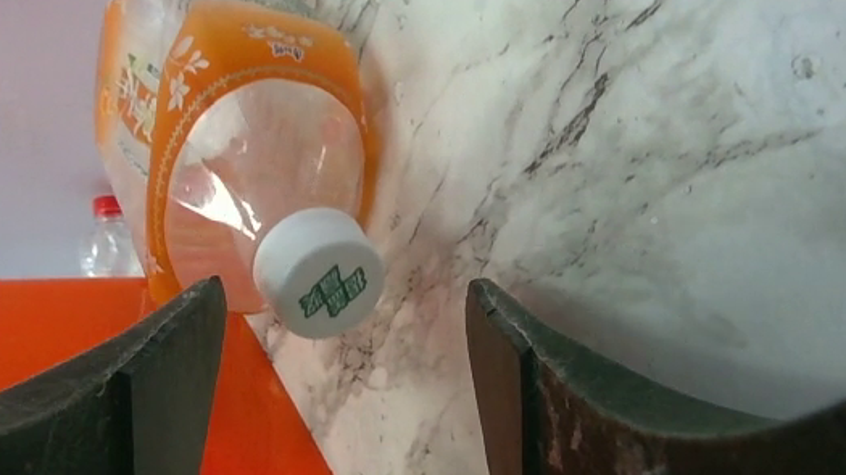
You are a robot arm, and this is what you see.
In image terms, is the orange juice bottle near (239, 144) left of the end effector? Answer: Yes
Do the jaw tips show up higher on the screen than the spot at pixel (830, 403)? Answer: Yes.
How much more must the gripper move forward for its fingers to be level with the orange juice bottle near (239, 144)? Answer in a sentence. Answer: That'd be 45 mm.
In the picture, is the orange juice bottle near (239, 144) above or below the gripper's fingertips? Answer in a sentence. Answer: In the picture, the orange juice bottle near (239, 144) is above the gripper's fingertips.
